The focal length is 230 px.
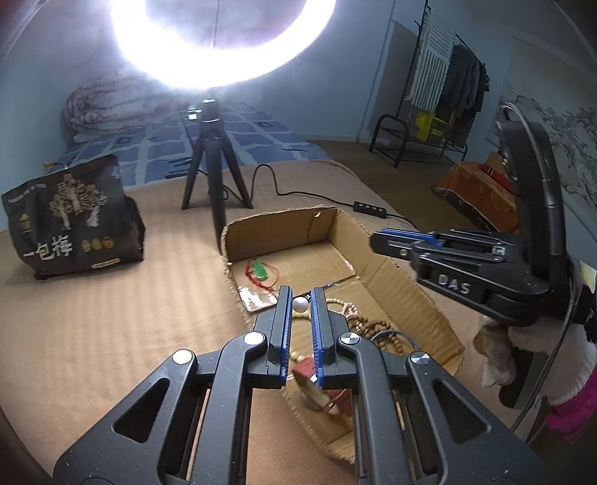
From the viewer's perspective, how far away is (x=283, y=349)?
7.4cm

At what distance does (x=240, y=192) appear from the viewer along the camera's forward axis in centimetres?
36.6

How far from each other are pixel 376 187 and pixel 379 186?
1.79 inches

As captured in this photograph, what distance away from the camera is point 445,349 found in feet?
0.613

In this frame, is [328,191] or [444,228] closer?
[328,191]

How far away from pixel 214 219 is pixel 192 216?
0.081 metres

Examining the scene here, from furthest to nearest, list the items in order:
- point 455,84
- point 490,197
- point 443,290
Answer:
point 455,84 > point 490,197 > point 443,290

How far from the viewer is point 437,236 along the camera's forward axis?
0.547 ft

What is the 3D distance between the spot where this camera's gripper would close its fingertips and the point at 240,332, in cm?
12.9

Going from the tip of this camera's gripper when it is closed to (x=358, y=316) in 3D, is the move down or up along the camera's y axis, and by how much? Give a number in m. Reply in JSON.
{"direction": "down", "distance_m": 0.057}

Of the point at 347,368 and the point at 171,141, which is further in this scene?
the point at 171,141

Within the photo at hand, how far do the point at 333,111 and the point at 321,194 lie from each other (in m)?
1.597

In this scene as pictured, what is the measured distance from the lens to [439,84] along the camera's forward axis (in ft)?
4.682

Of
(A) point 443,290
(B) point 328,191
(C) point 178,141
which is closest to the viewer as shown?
(A) point 443,290

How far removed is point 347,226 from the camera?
0.310m

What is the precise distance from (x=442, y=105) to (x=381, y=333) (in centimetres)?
239.4

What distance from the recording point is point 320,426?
6.03 inches

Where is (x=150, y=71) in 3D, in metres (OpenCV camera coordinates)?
(-0.166, -0.183, 0.167)

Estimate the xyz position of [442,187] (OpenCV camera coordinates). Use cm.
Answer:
(104.3, -35.3, 141.7)

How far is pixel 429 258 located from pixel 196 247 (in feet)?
0.943

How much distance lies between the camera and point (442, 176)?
1849mm

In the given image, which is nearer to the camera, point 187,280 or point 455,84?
point 187,280

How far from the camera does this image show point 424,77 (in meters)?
1.327

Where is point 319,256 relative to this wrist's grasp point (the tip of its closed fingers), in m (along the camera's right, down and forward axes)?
(0.028, -0.006, 0.188)

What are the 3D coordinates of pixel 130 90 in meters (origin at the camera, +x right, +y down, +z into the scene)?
(-0.683, -0.585, 0.597)

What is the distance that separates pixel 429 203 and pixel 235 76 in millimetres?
1441

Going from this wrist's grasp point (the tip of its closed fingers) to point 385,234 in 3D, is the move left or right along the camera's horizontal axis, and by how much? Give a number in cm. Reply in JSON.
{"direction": "right", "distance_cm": 7.0}
